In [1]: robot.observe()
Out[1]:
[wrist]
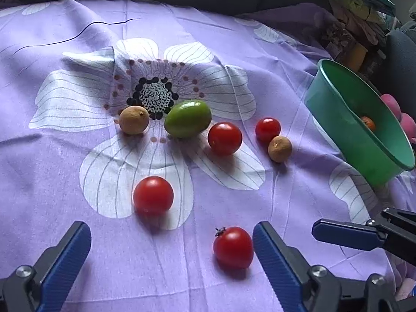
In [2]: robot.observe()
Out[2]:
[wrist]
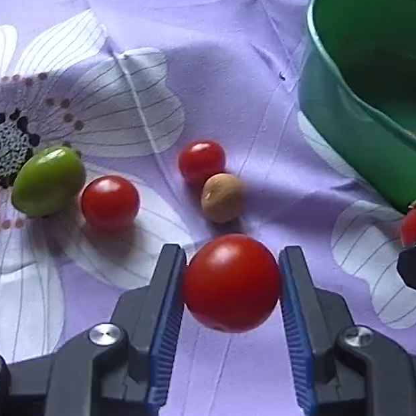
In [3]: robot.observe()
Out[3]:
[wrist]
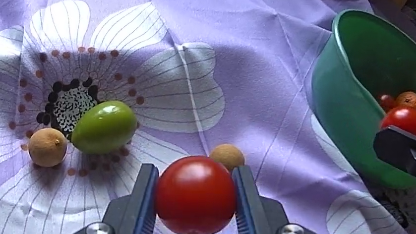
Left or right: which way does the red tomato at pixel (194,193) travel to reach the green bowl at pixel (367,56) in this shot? right
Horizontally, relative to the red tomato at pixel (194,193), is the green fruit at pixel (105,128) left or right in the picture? left
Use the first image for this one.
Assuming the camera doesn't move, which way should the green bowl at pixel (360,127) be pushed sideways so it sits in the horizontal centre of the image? left
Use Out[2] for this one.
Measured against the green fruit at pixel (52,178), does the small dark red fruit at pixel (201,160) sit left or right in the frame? right
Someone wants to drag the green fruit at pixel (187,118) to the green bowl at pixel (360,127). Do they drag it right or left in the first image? right
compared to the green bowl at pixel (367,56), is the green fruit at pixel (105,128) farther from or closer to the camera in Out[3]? closer
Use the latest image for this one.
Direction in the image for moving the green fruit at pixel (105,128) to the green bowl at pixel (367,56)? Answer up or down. up
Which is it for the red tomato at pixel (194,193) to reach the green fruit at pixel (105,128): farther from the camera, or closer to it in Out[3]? farther
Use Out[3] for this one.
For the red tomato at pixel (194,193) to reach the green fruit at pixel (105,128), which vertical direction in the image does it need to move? up
